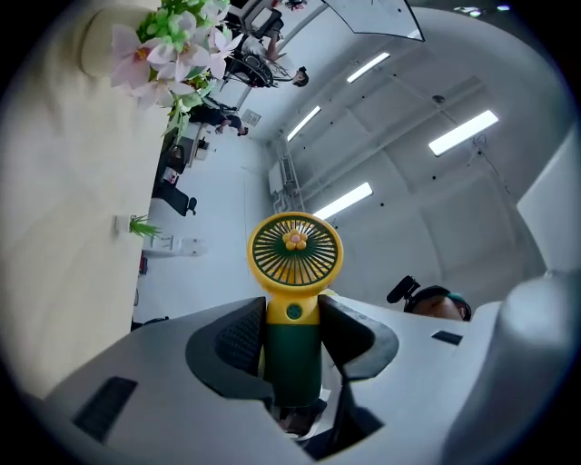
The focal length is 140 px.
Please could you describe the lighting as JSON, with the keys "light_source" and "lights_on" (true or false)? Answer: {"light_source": "ceiling lights", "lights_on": true}
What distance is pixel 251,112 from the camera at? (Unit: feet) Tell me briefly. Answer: The distance from the camera to pixel 251,112 is 11.9 ft.
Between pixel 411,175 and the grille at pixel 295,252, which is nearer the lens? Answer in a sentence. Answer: From the camera's viewpoint, the closer of the grille at pixel 295,252 and pixel 411,175 is the grille at pixel 295,252.
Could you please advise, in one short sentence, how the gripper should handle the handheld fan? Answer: Please hold it gently but firmly by its handle, keeping the jaws clear of the fan head.
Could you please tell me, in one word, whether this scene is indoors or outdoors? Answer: Indoors
